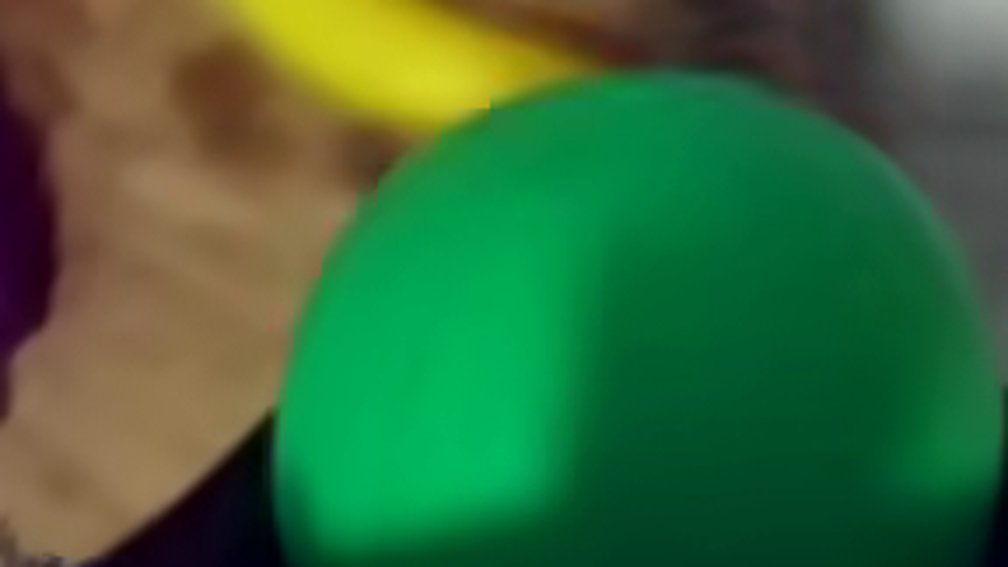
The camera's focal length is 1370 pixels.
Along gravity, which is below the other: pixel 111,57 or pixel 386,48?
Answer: pixel 111,57
